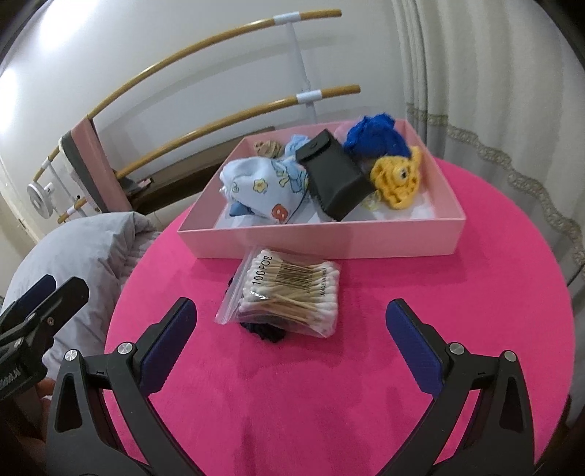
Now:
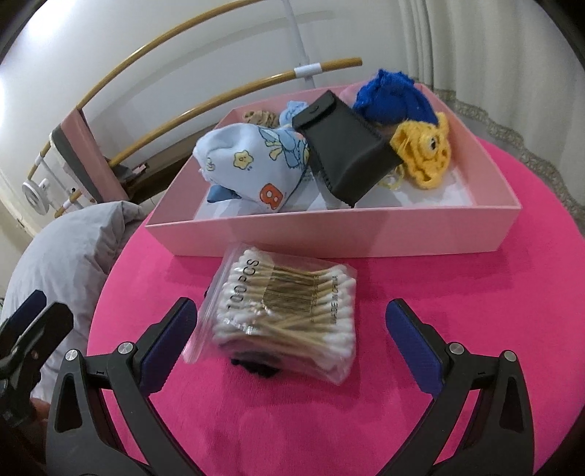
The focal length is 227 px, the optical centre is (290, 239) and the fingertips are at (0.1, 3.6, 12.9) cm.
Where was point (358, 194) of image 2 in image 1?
[344, 213]
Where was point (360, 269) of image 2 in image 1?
[344, 265]
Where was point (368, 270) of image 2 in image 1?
[350, 266]
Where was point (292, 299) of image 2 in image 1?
[296, 279]
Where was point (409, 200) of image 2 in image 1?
[384, 217]
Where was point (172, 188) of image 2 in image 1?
[198, 203]
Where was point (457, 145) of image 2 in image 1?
[427, 173]
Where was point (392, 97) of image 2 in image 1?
[374, 137]
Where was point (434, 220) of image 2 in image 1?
[400, 230]
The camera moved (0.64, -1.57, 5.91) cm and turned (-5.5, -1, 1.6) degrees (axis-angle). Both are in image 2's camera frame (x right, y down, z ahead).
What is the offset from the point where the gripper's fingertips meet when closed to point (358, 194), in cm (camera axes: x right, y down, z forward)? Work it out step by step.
Same point in image 1: (344, 213)
Lens distortion: too large to triangulate
Depth ≈ 15.4 cm
Right of the camera ≈ 4.9 cm
Down from the camera ≈ -3.2 cm
From the fingertips = (right, down, depth) - fingertips = (4.9, -3.2, 15.4) - (0.1, 3.6, 12.9) = (4.8, -6.8, 2.5) cm
Would closing now pinch that exact spot? no
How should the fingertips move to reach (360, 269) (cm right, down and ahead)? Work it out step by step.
Same point in image 1: (344, 265)
Lens distortion: small
Corrected for the turn = (344, 265) rotated by (5.5, 1, -1.6) degrees = (348, 242)
Shift in y = 242 - 269 = -27 px
Pixels from centre = 242 - 239 = 3 px
Depth = (focal length * move down - pixels from centre * move ahead) / shift = (227 * (-1.57) - 3 * 5.91) / (-27) = (-356.39 - 17.73) / (-27) = -374.12 / (-27) = 13.9 cm
Right of the camera ≈ 4.5 cm
Down from the camera ≈ 2.0 cm
From the fingertips = (right, down, depth) - fingertips = (4.5, 2.0, 13.9) - (0.1, 3.6, 12.9) = (4.4, -1.6, 1.0) cm
Would closing now pinch that exact spot? maybe
